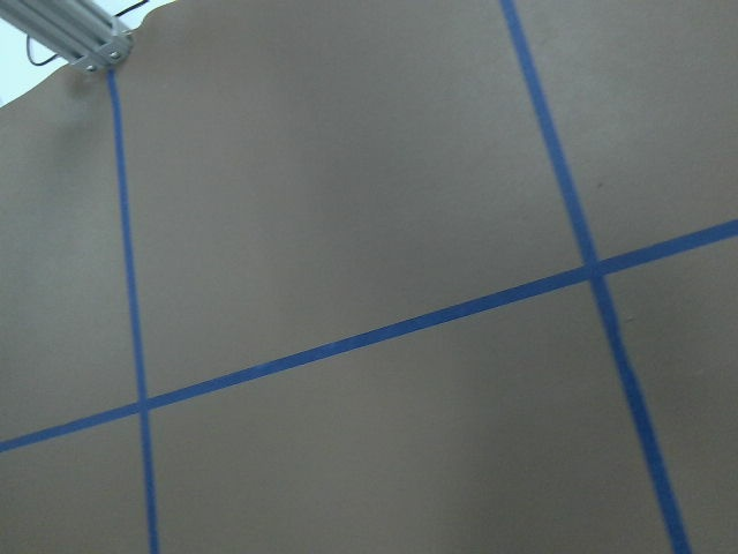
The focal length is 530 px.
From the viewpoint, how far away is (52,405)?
48.9 centimetres

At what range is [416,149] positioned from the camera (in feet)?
1.400

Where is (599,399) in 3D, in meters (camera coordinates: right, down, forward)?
(0.151, 0.082, 0.349)

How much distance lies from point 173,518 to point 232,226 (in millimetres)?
244

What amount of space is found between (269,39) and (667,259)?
15.20 inches

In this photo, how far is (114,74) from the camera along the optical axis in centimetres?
55.1

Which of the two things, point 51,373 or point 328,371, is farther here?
point 51,373

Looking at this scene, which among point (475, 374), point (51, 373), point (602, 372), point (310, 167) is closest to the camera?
point (602, 372)

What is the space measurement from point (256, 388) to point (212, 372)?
0.144ft

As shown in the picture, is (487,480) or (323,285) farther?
(323,285)

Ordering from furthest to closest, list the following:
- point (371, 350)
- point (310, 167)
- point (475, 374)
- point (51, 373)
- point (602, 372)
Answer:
point (51, 373) > point (310, 167) > point (371, 350) > point (475, 374) > point (602, 372)

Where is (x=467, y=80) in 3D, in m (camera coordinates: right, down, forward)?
(0.078, -0.156, 0.425)

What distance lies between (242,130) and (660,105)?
0.339 m

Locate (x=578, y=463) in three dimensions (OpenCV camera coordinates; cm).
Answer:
(13.6, 12.2, 34.5)

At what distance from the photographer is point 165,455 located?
1.448 feet

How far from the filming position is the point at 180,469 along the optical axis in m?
0.435

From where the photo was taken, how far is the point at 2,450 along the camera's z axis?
19.53 inches

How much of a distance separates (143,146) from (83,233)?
104mm

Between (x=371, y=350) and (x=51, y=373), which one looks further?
(x=51, y=373)

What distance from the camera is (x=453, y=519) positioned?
36.2 cm

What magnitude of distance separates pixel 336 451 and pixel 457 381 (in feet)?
0.345

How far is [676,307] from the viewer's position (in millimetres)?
346

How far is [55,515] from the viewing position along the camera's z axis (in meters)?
0.463
